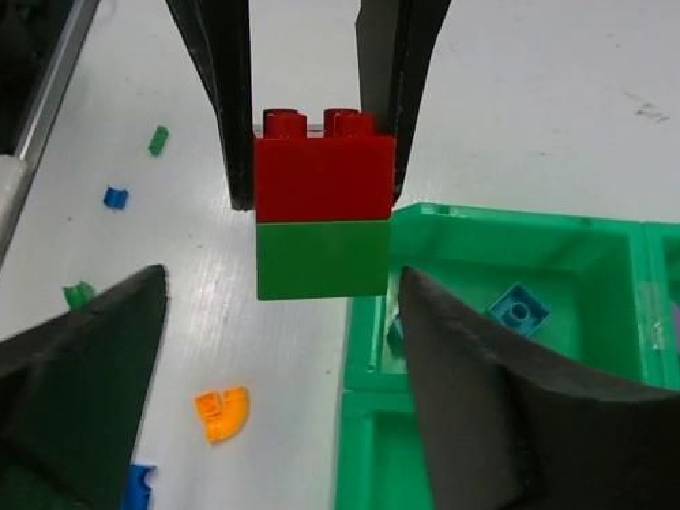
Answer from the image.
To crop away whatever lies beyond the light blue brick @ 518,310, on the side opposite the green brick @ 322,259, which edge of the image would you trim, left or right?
right
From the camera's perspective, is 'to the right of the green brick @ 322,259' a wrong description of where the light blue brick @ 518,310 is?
no
